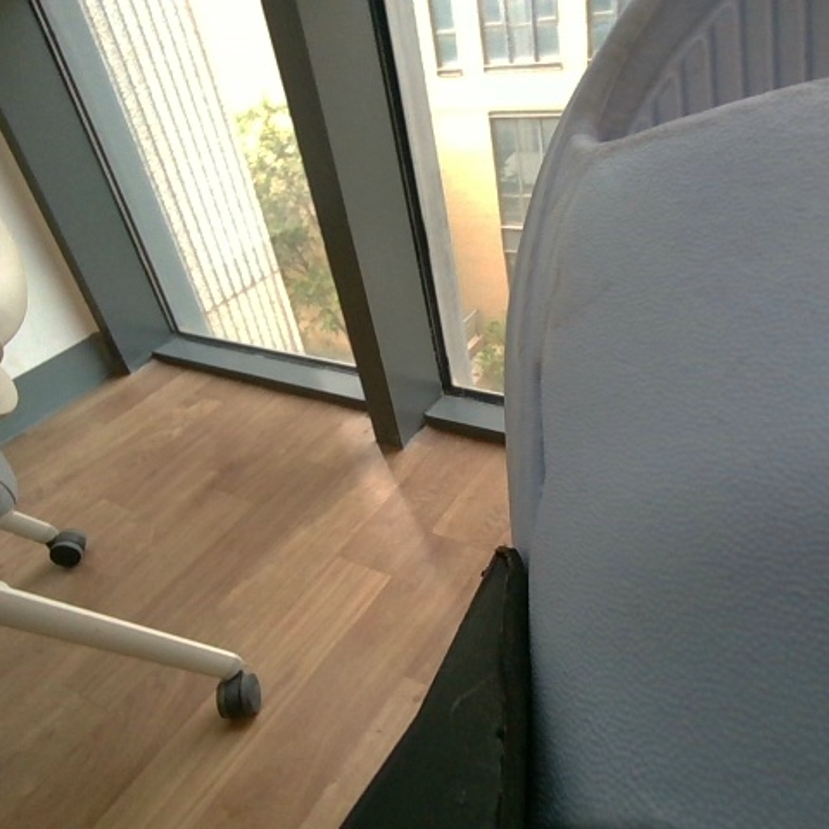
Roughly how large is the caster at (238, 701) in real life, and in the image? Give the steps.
True size ≈ 4.9 cm
Edges: (238, 672), (238, 717)
Size in the image = 717 - 672 = 45 px
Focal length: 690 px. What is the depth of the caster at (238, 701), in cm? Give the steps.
Distance from the camera = focal length · true size / size in the image = 690 · 4.9 / 45 = 75.1 cm
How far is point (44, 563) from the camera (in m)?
1.06
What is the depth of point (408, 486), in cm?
108.7
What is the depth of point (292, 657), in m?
0.85
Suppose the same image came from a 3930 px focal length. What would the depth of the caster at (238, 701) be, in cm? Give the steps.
Distance from the camera = focal length · true size / size in the image = 3930 · 4.9 / 45 = 427.9 cm
